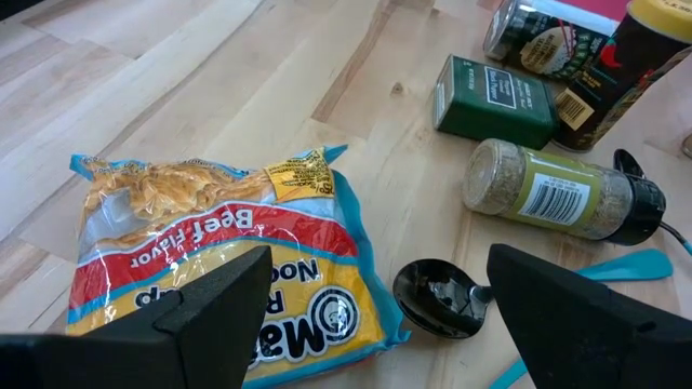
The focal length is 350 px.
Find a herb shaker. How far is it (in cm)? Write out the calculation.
Position in the image: (532, 187)
Endpoints: (555, 230), (573, 160)
Size in pixels = sqrt((573 - 555)**2 + (230 - 160)**2) = 72 px
Physical size ~ 4.1 cm
Depth = focal length * physical size / size in pixels = 350 * 4.1 / 72 = 19.9 cm
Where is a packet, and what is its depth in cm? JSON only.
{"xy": [176, 216], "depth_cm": 14.5}
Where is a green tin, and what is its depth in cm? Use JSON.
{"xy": [493, 103], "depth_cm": 24.3}
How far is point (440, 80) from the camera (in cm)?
27.9
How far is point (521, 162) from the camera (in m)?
0.195
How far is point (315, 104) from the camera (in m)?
0.256
